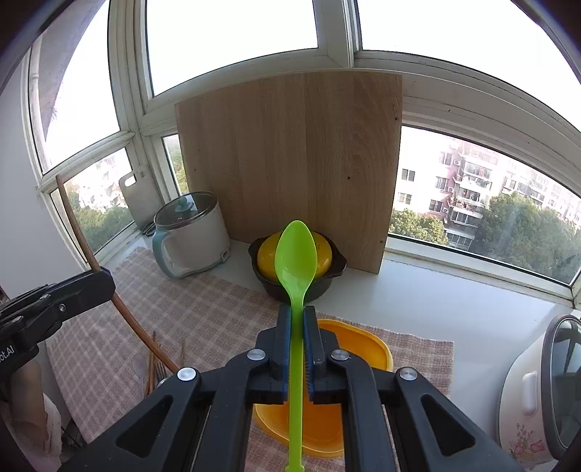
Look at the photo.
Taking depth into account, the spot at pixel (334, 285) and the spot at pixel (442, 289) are 25.5 centimetres apart.
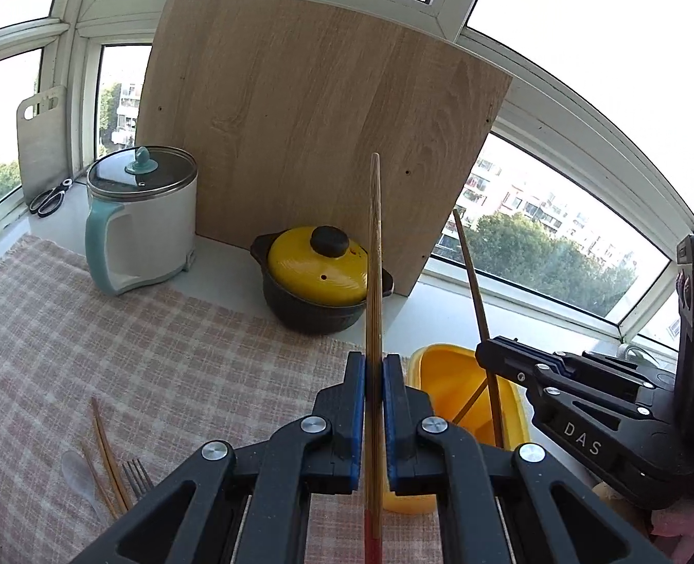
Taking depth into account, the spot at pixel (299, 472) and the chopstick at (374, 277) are 9.6 centimetres apart.
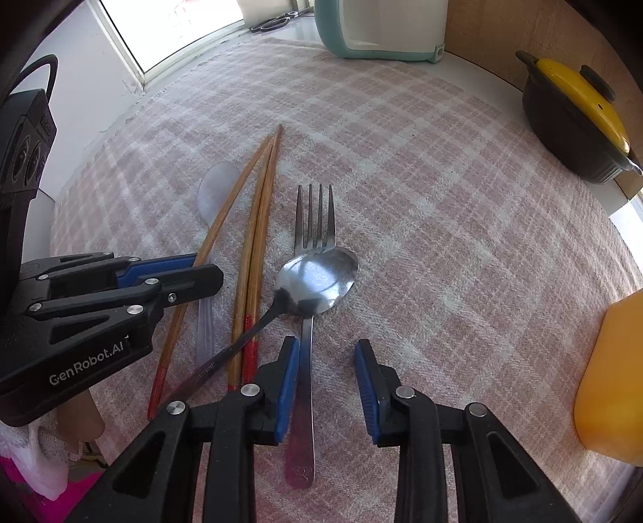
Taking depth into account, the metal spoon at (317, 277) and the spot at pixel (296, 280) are 1.1 centimetres apart.
